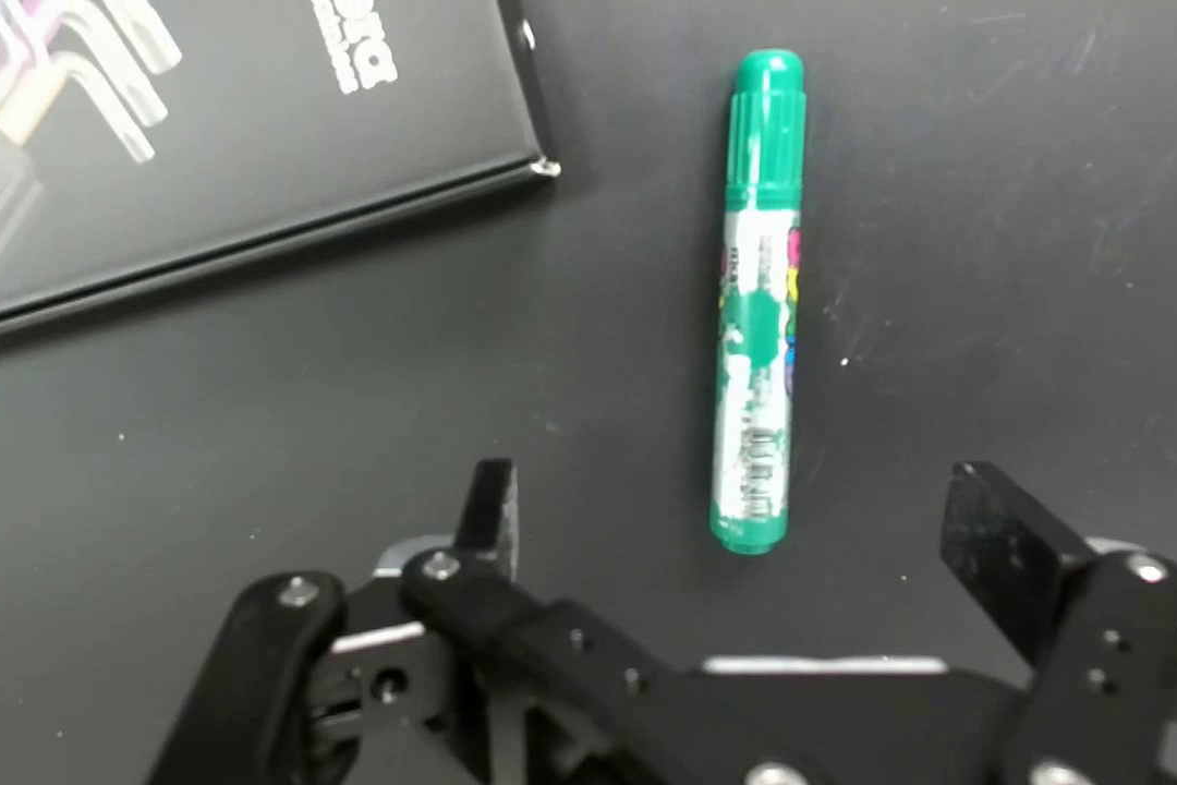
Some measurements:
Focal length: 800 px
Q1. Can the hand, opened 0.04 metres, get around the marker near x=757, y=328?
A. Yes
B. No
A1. A

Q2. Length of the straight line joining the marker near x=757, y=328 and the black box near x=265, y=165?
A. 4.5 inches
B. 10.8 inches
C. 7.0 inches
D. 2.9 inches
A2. A

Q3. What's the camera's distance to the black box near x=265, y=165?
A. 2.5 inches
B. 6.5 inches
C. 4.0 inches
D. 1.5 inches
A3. B

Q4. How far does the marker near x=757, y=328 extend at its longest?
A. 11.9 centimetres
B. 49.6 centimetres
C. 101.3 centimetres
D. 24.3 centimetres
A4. A

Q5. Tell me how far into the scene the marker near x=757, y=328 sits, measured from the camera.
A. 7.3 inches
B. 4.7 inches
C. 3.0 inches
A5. A

